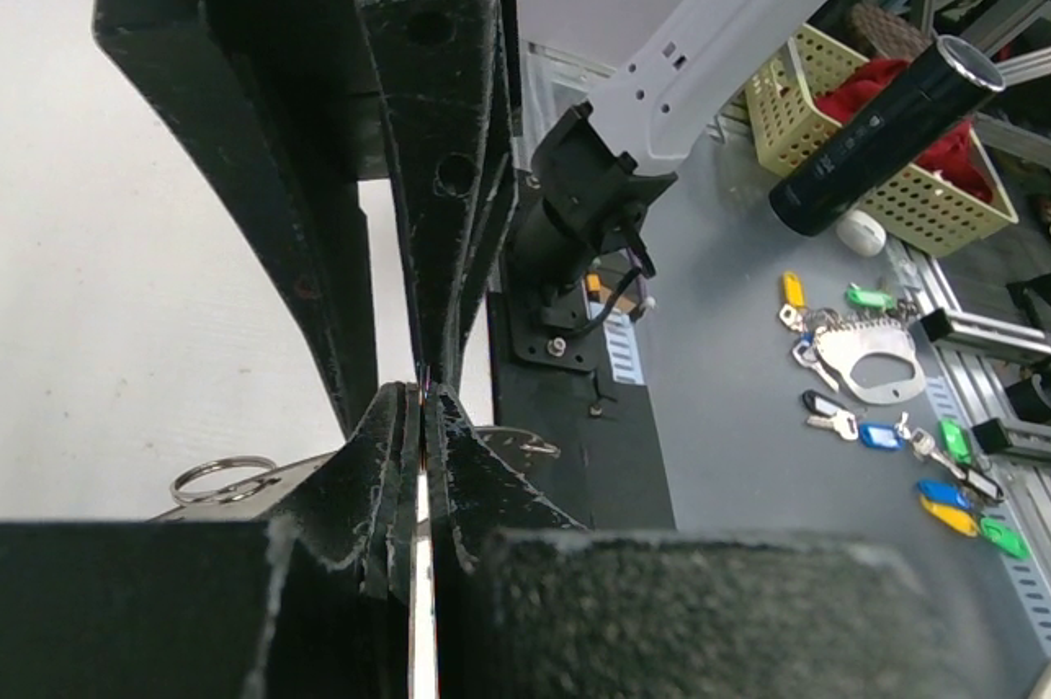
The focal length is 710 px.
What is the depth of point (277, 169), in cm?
14.3
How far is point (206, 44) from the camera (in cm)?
11.9
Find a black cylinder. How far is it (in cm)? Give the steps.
Pixel: (948, 82)
Edge pixels: (862, 110), (905, 164)
Apparent size = sqrt((905 - 862)^2 + (164 - 110)^2) = 69 px
True size ≈ 6.5 cm
Depth = focal length * true size / apparent size = 710 * 6.5 / 69 = 66.9 cm
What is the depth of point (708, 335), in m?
0.615
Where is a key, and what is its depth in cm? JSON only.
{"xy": [805, 355], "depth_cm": 64.7}
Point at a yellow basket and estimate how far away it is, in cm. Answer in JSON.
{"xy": [929, 213], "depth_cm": 78.9}
